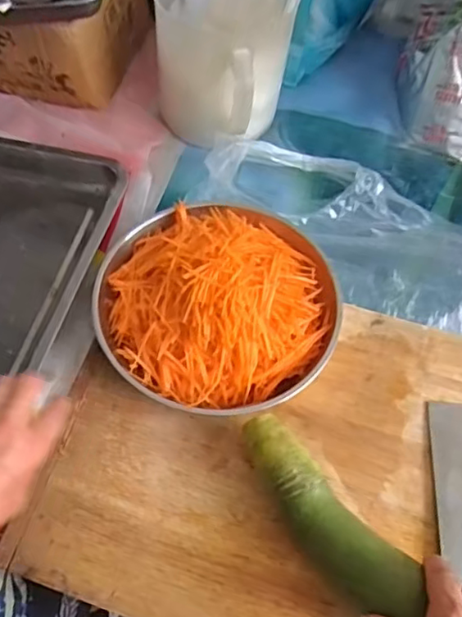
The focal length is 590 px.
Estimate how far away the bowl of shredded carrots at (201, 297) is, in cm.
60.4
